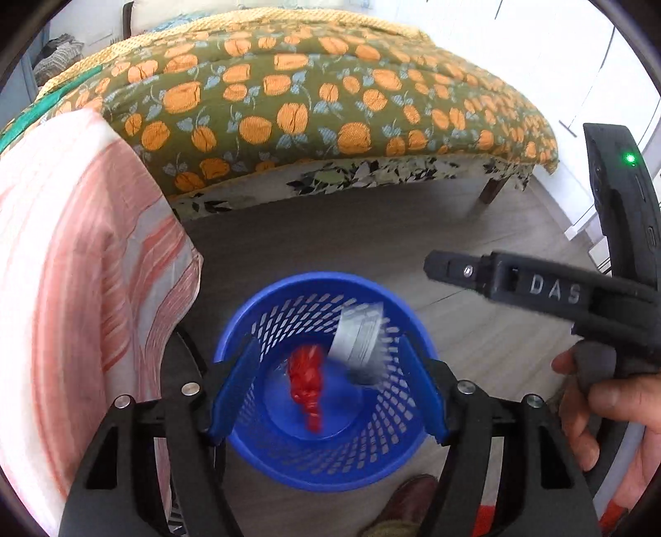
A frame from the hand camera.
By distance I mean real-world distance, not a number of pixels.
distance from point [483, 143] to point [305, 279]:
0.429 meters.
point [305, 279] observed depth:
0.295 meters.
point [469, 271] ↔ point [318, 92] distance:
0.299 meters.
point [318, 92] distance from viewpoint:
0.269 meters.
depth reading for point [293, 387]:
0.385 meters.
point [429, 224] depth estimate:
0.742 meters.
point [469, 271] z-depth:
0.114 meters.
